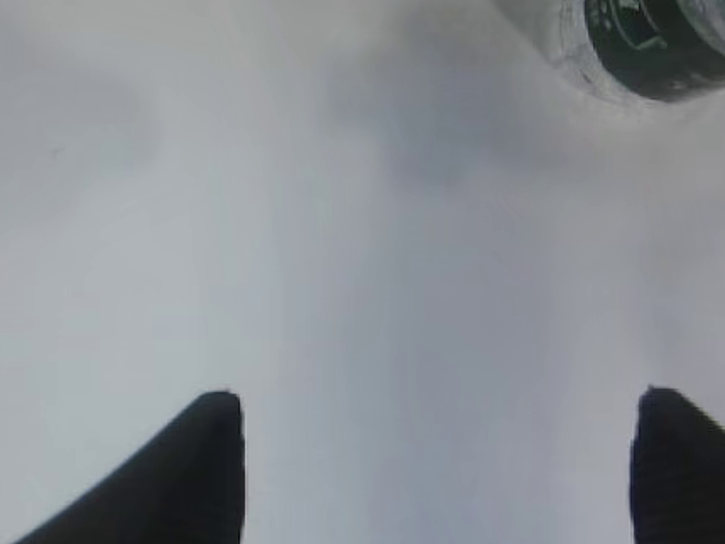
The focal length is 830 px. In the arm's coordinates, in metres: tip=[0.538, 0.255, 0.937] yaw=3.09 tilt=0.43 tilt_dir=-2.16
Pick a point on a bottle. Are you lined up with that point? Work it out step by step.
Bottle: at (695, 5)
Going straight down, the gripper lands at: (324, 323)
Offset right in the picture ≈ 0.084 m
Offset up in the picture ≈ 0.089 m
Picture right, in the arm's axes = (cos(yaw), sin(yaw)) = (cos(3.09), sin(3.09)) = (-0.999, 0.052)
Picture up, in the arm's axes = (-sin(yaw), cos(yaw)) = (-0.052, -0.999)
Move = offset right · picture right + offset up · picture up = 0.084 · (-0.999, 0.052) + 0.089 · (-0.052, -0.999) = (-0.089, -0.085) m
Target = tip + move = (0.538, 0.255) + (-0.089, -0.085) = (0.449, 0.170) m
Distance to move = √((-0.089)² + (-0.085)²) = 0.123 m
Lined up (within 0.02 m)? 0.123 ≥ 0.02, so no
